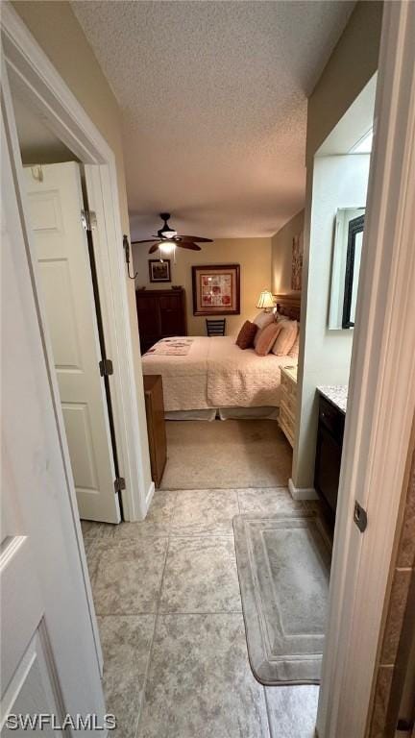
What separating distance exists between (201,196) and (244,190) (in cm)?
47

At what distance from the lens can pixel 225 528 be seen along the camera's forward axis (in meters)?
1.90

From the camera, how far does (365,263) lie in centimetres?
61

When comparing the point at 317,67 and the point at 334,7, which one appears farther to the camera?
the point at 317,67

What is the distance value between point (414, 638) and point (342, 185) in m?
1.92

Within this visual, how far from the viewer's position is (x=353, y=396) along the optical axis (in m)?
0.68

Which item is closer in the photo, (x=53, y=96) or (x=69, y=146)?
(x=53, y=96)

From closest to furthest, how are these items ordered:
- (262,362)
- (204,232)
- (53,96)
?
(53,96)
(262,362)
(204,232)

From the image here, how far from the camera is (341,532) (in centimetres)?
77

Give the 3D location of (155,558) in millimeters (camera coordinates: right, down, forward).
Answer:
(-300, 1088, 1691)

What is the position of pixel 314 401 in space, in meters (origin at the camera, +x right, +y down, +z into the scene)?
(0.69, 0.21, 1.91)

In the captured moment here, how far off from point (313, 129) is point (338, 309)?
980mm

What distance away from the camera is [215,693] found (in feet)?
3.64

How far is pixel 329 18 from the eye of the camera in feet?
3.72

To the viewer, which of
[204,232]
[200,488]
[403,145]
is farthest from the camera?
[204,232]

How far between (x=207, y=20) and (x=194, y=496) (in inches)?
99.2

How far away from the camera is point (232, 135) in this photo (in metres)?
1.93

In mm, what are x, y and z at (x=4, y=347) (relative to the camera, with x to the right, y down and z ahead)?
(-370, -39, 537)

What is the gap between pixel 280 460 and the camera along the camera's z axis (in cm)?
260

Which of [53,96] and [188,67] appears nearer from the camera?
[53,96]

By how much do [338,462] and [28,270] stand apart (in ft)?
5.20

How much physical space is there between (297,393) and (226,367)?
1216mm

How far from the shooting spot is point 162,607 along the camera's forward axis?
1419 millimetres
